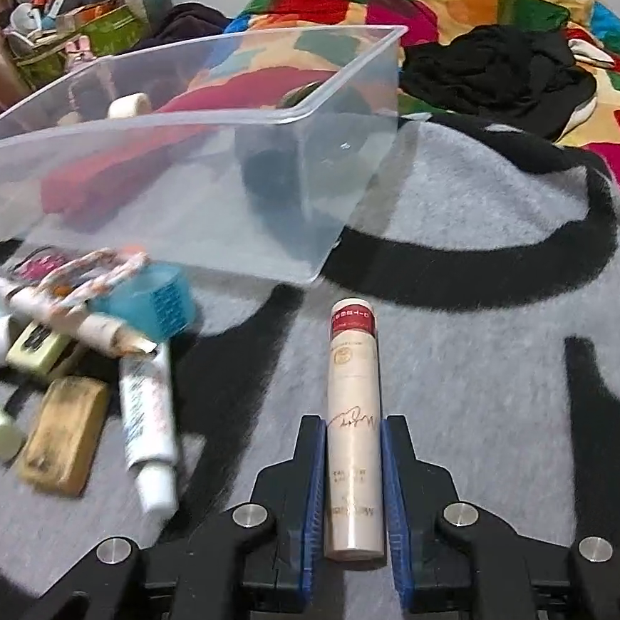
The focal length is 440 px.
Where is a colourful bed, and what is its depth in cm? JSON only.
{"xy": [499, 14], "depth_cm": 63.4}
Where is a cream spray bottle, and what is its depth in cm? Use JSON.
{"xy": [353, 392], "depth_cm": 12.4}
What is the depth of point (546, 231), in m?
0.18
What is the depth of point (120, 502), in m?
0.11
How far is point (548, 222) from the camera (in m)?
0.19
